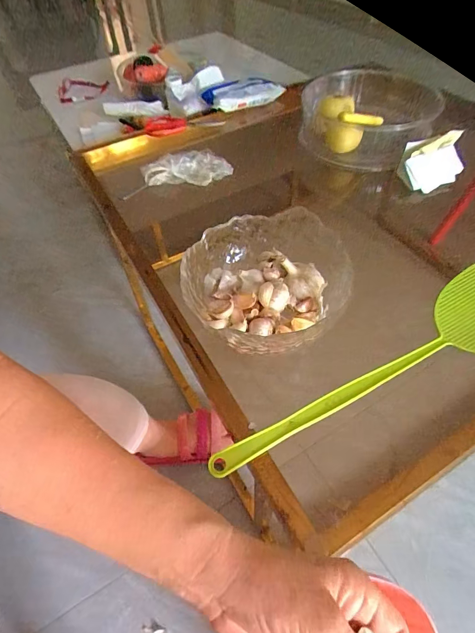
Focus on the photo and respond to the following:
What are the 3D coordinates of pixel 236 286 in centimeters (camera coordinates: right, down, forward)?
(-0.1, -3.5, 41.8)

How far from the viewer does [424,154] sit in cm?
57.0

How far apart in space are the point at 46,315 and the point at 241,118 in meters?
0.77

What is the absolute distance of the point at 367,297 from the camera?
1043 mm

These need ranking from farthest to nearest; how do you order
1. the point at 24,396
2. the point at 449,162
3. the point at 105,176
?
the point at 105,176, the point at 449,162, the point at 24,396

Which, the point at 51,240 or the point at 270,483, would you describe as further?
the point at 51,240

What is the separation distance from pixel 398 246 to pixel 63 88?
1.08 metres

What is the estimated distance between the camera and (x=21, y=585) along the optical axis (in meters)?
0.60

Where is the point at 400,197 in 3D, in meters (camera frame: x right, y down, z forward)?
(0.282, -0.207, 0.611)

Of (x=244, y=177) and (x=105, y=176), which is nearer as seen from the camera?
(x=105, y=176)

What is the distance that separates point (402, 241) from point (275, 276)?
2.673ft

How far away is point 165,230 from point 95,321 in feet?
1.15

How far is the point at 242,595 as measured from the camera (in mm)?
203

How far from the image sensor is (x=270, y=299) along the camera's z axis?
39.4 cm

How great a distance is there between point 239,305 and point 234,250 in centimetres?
10.6

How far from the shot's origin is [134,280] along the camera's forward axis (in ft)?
2.52

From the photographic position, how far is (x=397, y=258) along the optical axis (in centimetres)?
108.1

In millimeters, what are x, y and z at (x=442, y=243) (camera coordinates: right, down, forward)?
(614, -219, 1054)

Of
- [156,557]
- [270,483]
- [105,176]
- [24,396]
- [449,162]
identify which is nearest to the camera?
[156,557]

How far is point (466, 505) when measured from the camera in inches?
25.65

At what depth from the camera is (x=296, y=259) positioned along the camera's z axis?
0.48 metres

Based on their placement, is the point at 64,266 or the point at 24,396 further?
the point at 64,266
